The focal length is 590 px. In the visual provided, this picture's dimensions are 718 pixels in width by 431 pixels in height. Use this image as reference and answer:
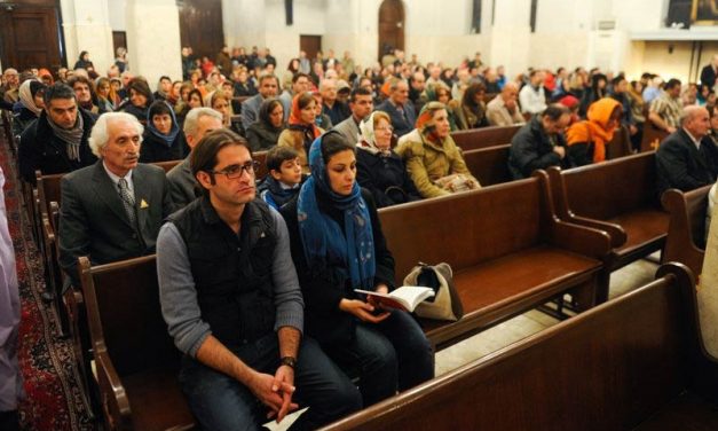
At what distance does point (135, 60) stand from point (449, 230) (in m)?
6.96

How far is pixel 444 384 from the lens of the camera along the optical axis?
1457 mm

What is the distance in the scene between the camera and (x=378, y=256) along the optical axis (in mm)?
2600

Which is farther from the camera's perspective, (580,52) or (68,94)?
(580,52)

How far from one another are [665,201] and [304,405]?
8.40 ft

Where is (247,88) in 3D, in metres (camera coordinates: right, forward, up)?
(-2.35, 12.47, 2.68)

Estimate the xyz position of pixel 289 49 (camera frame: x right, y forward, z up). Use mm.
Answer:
(-2135, 17984, 5057)

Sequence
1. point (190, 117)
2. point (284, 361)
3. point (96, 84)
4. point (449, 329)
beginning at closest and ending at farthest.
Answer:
1. point (284, 361)
2. point (449, 329)
3. point (190, 117)
4. point (96, 84)

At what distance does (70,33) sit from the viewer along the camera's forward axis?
45.1 feet

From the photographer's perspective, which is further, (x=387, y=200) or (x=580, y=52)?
(x=580, y=52)

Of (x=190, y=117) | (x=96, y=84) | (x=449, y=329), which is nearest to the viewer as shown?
(x=449, y=329)

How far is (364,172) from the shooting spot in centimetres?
391

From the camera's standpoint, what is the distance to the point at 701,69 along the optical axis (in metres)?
14.2

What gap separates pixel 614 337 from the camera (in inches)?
75.0

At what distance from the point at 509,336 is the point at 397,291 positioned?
1.52 meters

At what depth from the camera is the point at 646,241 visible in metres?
3.88

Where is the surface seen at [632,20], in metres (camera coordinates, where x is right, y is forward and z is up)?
(6.79, 14.60, 4.84)

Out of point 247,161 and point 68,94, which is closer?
point 247,161

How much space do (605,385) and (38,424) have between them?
93.5 inches

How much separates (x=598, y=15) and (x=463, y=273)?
1406 cm

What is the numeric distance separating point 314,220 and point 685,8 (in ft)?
48.0

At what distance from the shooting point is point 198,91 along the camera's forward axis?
6945 millimetres

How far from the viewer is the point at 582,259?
3502mm
